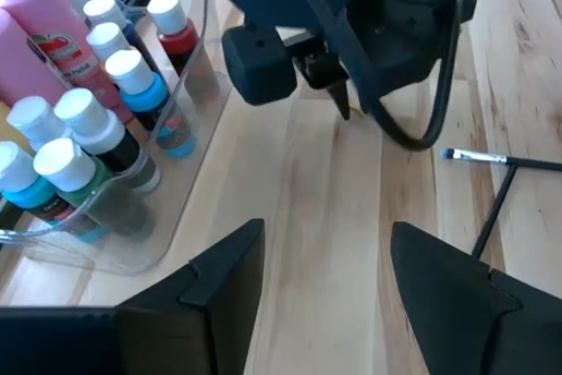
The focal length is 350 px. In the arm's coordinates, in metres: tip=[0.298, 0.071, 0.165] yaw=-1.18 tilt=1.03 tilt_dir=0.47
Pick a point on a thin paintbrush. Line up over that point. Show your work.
Thin paintbrush: pixel (448, 153)
Going straight down, the gripper lands at: (349, 358)
Gap right in the picture ~ 0.097 m
Gap up in the picture ~ 0.151 m
Picture right, in the arm's axes = (cos(yaw), sin(yaw)) = (cos(-1.18), sin(-1.18)) = (0.381, -0.925)
Picture up, in the arm's axes = (-sin(yaw), cos(yaw)) = (0.925, 0.381)
Move = gap right * picture right + gap up * picture up = 0.097 * (0.381, -0.925) + 0.151 * (0.925, 0.381) = (0.177, -0.032) m
New position = tip + move = (0.298, 0.071) + (0.177, -0.032) = (0.475, 0.039) m
Length of the move = sqrt(0.177**2 + (-0.032)**2) = 0.180 m
Lined up before the move (within 0.02 m)? 0.180 >= 0.02, so no
